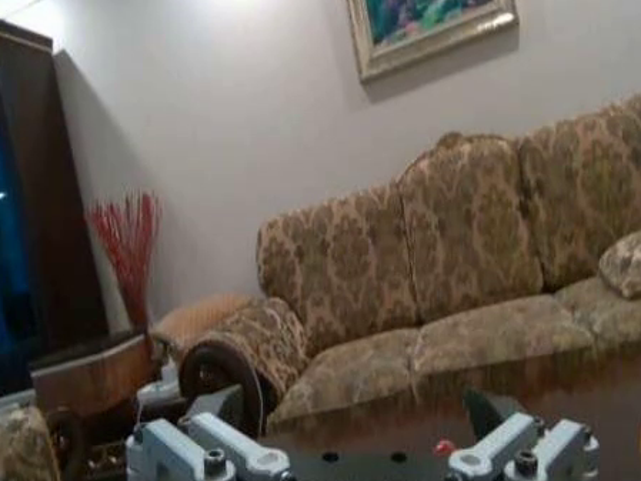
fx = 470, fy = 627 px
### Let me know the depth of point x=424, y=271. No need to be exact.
206 centimeters

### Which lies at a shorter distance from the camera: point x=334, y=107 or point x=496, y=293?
Point x=496, y=293

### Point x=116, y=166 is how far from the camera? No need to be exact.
280 centimeters

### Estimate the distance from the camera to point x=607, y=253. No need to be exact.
174 centimeters

